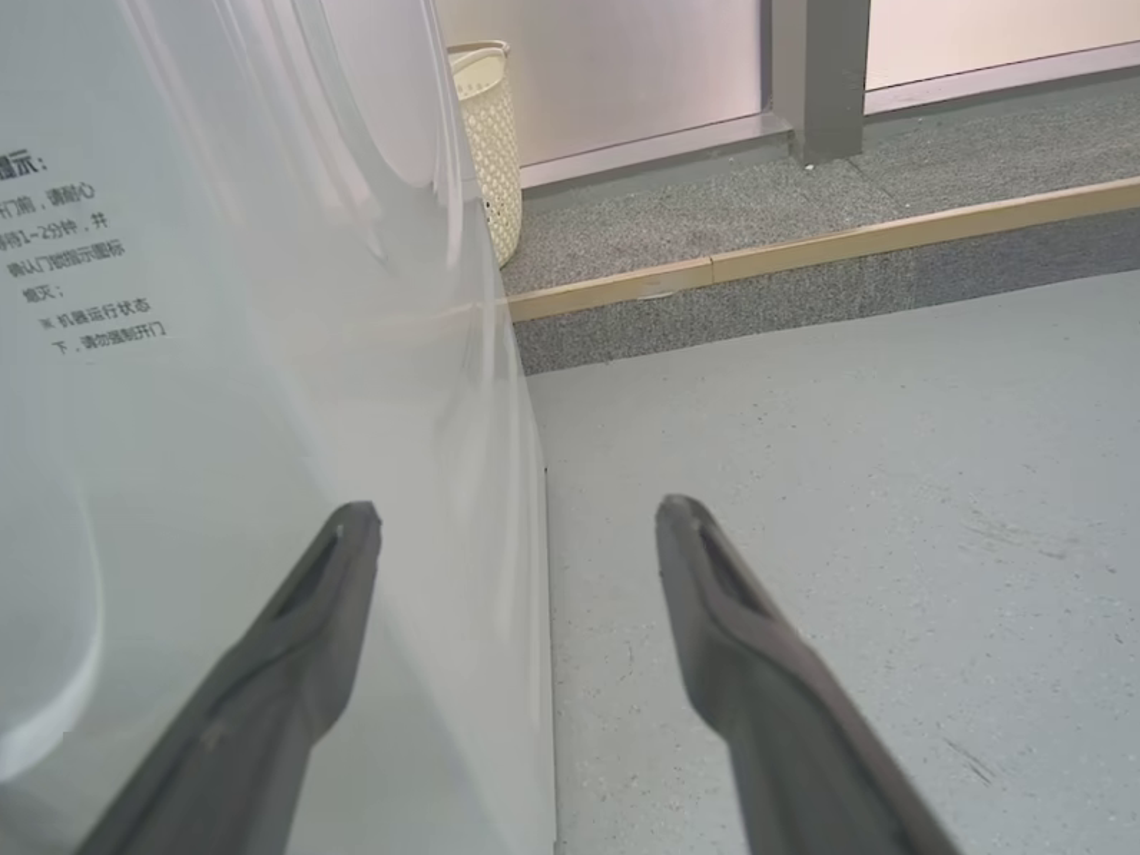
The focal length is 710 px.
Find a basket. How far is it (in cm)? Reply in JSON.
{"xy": [480, 59], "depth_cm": 78.8}
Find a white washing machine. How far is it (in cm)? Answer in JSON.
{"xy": [40, 174], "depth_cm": 14.9}
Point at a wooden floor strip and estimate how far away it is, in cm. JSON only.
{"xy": [1134, 191], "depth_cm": 78.6}
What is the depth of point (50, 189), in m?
0.15
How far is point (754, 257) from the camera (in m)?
0.85
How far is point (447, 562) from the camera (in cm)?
31.2
